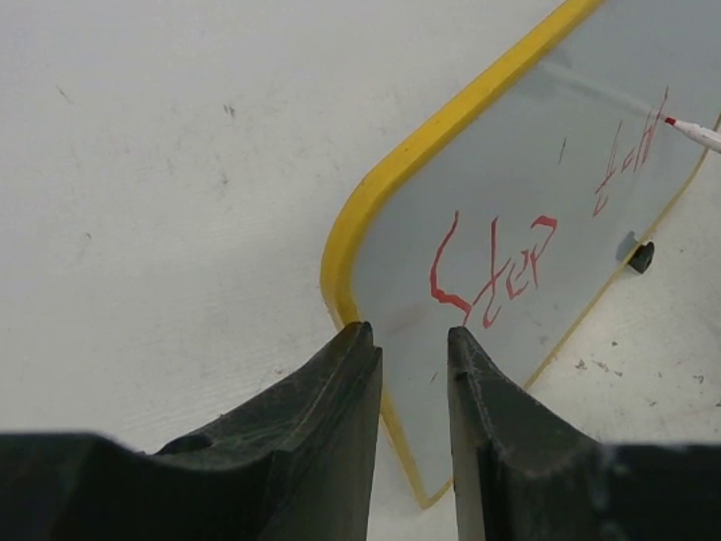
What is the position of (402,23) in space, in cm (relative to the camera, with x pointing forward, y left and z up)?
(50.0, -3.7, 21.3)

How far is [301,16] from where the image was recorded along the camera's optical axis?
492 millimetres

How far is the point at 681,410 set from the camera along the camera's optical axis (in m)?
0.398

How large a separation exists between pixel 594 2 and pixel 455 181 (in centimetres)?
6.6

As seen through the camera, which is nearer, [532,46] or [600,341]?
[532,46]

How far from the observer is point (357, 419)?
11.1 cm

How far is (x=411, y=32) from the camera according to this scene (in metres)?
0.498

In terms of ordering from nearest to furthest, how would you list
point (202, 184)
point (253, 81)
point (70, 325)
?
point (70, 325) → point (202, 184) → point (253, 81)

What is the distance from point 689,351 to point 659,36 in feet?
0.936

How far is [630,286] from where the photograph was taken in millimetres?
430

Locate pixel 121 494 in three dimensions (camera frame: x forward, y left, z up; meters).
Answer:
(0.039, 0.015, -0.014)

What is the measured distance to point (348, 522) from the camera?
10.3cm

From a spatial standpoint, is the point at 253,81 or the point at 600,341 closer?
the point at 600,341

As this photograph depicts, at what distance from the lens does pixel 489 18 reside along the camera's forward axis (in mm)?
513

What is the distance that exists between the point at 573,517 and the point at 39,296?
42.1cm

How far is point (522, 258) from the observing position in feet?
0.753

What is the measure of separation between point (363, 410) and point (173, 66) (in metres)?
0.417

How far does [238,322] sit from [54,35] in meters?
0.268

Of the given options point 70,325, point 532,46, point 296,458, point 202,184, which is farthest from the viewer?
point 202,184

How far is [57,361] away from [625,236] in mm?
367

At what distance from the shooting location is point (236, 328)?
395 millimetres

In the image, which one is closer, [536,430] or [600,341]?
[536,430]

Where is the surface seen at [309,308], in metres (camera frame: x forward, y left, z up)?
(0.404, 0.033, -0.026)
